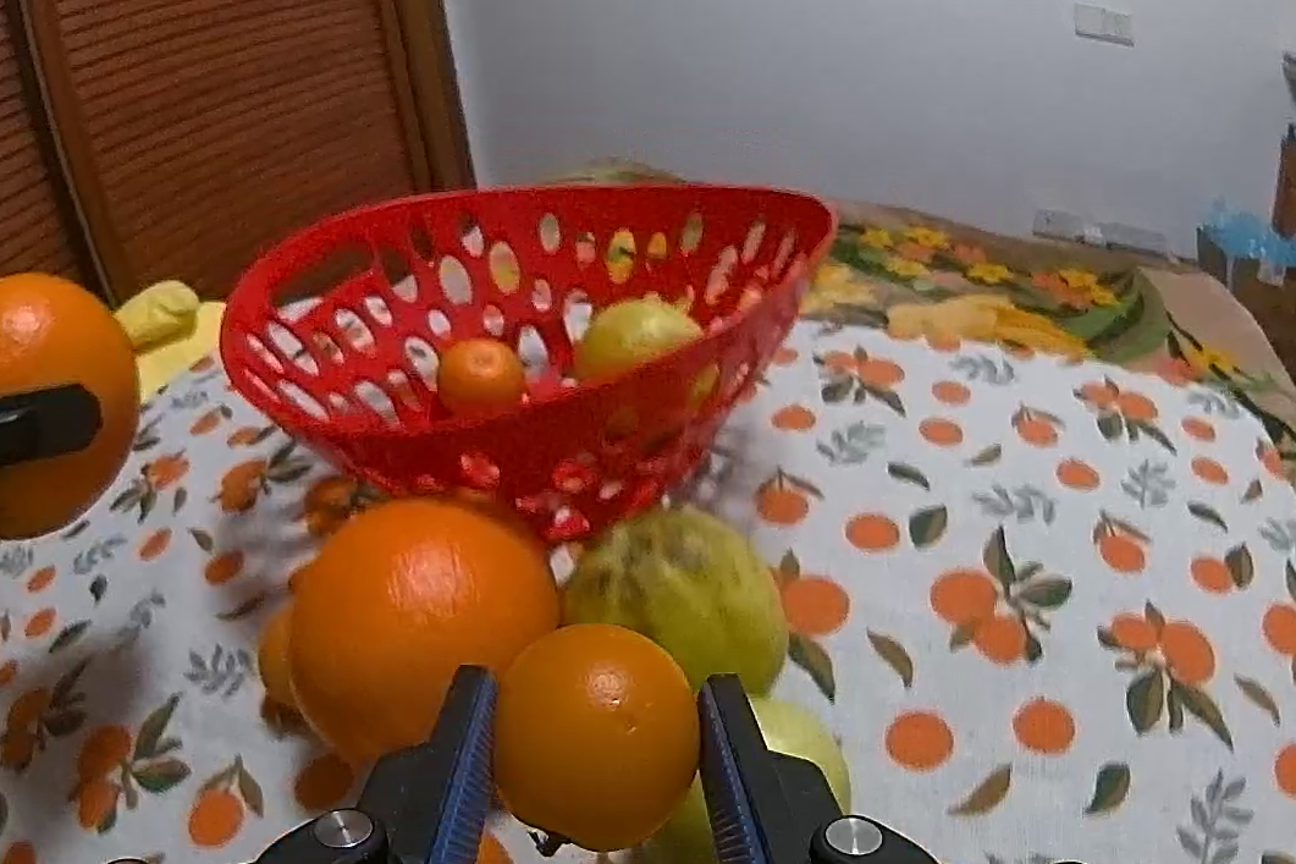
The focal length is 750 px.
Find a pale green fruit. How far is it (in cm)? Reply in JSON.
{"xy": [672, 574], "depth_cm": 18.0}
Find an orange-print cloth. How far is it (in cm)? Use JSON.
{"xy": [1058, 598], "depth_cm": 22.8}
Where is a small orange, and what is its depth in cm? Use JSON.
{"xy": [597, 708], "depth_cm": 10.8}
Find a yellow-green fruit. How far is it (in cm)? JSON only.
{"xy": [678, 851], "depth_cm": 15.4}
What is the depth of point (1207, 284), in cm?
101.0
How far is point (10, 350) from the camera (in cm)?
16.1
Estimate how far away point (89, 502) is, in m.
0.20
